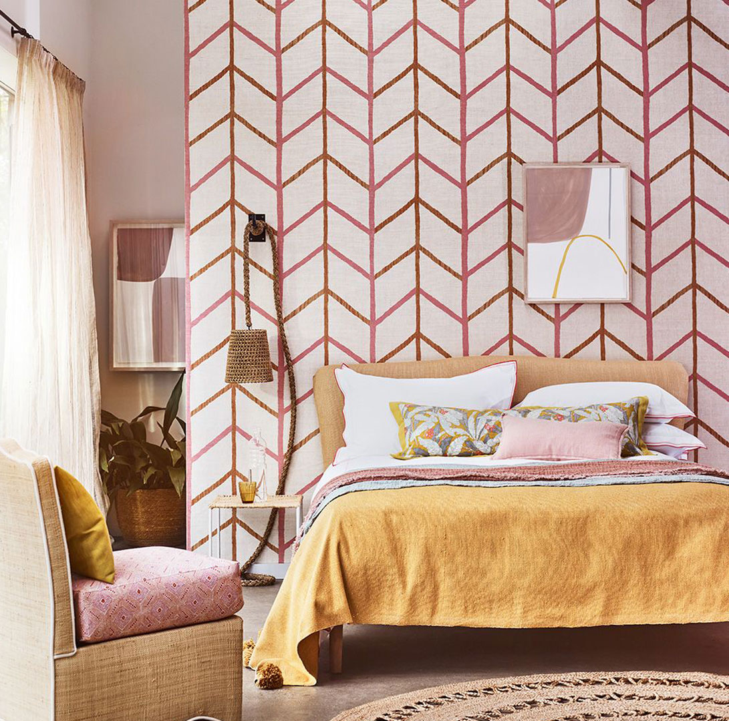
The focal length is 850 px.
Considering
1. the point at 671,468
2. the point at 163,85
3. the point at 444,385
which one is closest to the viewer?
the point at 671,468

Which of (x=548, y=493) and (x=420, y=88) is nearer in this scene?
(x=548, y=493)

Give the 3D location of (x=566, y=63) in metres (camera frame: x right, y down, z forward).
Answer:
(1.03, -1.52, 4.37)

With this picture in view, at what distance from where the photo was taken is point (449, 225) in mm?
4340

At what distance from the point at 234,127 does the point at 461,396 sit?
178cm

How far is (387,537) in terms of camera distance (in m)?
2.61

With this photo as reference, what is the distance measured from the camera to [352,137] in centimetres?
433

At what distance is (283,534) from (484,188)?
2.02 m

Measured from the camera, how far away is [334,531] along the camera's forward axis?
2.61 m

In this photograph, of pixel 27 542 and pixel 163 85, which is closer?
pixel 27 542

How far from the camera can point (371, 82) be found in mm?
4344

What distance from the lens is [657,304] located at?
14.3ft

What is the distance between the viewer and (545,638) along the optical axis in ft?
10.4

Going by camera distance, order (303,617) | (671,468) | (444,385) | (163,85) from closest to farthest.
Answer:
(303,617) → (671,468) → (444,385) → (163,85)

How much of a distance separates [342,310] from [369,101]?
3.53ft

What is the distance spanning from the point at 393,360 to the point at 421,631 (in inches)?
57.2

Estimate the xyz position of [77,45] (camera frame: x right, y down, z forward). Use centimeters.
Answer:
(-166, -182, 494)

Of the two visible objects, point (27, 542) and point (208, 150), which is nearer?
point (27, 542)

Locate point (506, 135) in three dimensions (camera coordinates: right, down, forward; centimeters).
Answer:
(73, -115, 436)

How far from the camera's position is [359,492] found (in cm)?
282

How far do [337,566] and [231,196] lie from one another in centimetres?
232

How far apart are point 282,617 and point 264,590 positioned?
130 cm

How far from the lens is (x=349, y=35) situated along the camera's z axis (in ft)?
14.3
